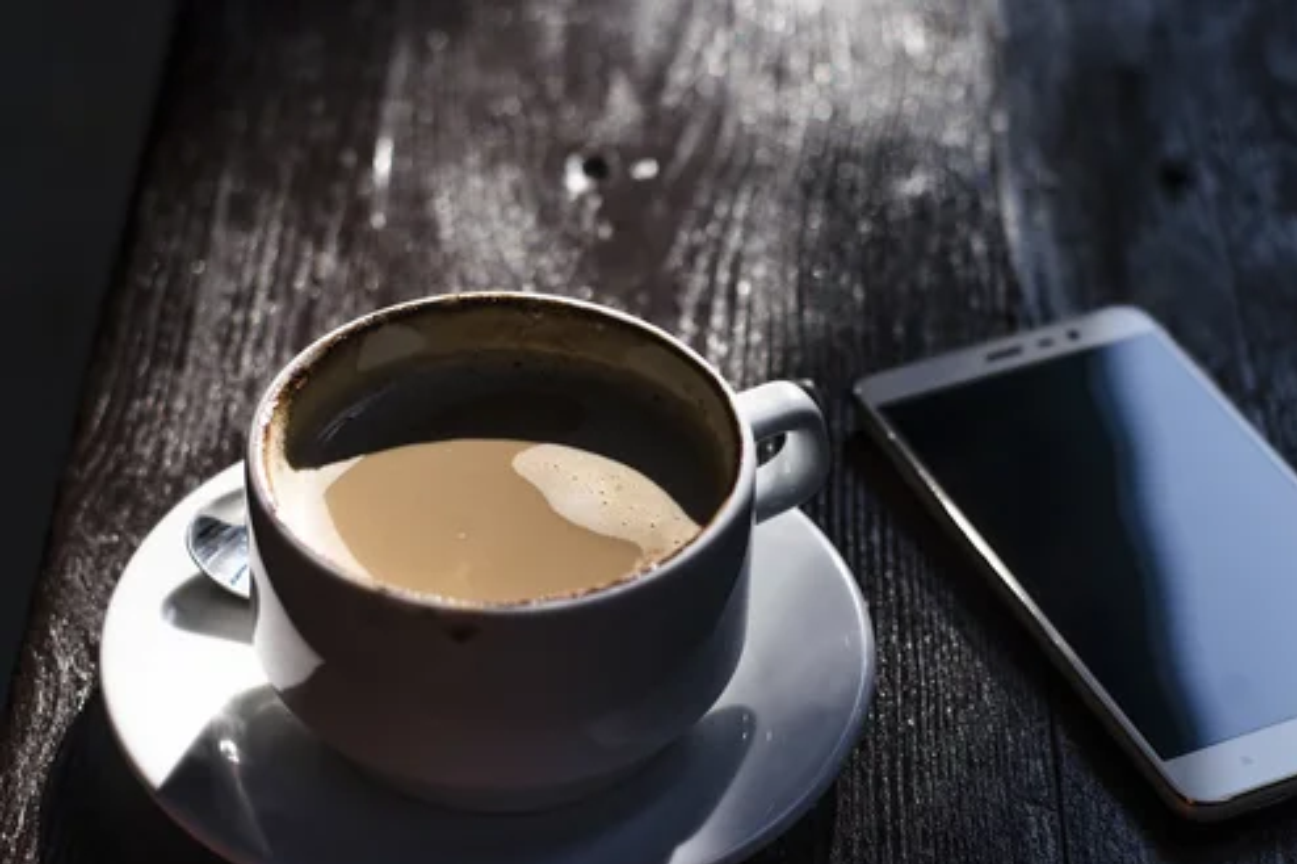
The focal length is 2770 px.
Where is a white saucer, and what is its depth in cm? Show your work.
Location: (460, 854)
Edge pixels: (124, 749), (844, 755)
Size in pixels = sqrt((844 - 124)^2 + (755 - 749)^2) = 720 px
Real size ≈ 15.1 cm
Depth = focal length * real size / size in pixels = 2770 * 15.1 / 720 = 58.1 cm
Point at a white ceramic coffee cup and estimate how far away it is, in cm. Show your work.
Location: (515, 655)
Edge pixels: (284, 697), (825, 434)
Size in pixels = sqrt((825 - 284)^2 + (697 - 434)^2) = 602 px
Real size ≈ 12.1 cm
Depth = focal length * real size / size in pixels = 2770 * 12.1 / 602 = 55.7 cm
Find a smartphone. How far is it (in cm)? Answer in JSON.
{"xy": [1174, 560], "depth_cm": 67.3}
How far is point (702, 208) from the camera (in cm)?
78.4
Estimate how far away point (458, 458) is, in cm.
59.6
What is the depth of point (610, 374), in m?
0.617
